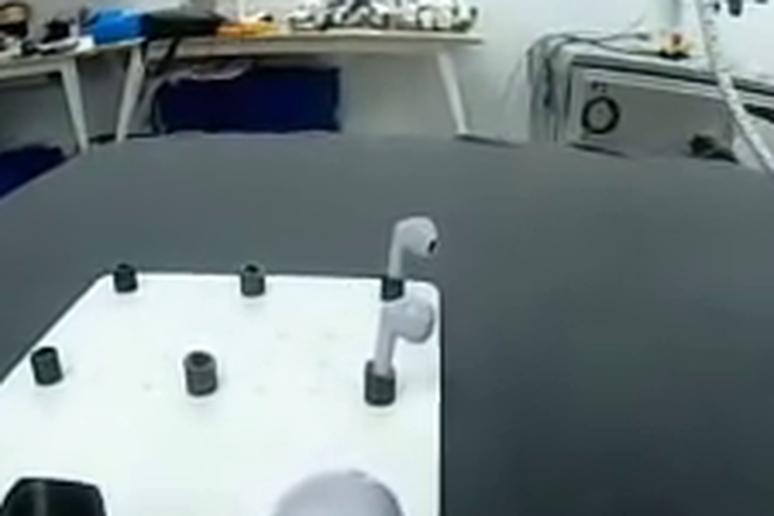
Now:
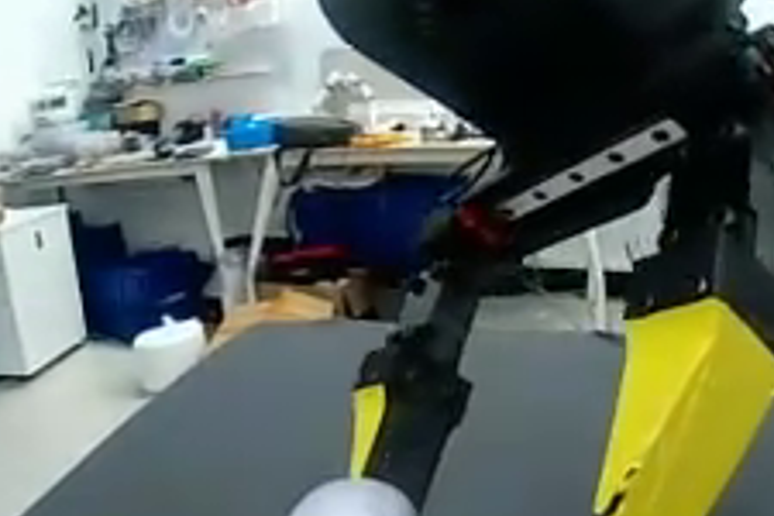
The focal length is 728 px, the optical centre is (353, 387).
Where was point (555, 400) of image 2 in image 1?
[418, 176]
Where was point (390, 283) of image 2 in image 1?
hidden
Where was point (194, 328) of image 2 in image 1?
hidden
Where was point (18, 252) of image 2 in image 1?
out of view
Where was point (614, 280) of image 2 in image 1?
hidden
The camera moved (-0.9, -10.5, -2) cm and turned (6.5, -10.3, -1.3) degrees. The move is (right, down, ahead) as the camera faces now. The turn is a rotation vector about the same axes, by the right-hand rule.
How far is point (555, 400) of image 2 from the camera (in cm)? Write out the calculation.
Same point in image 1: (418, 176)
Lens distortion: too large to triangulate
Estimated depth ≈ 53.7 cm
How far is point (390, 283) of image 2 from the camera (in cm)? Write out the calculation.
Same point in image 1: hidden, so can't triangulate
Estimated depth ≈ 280.1 cm
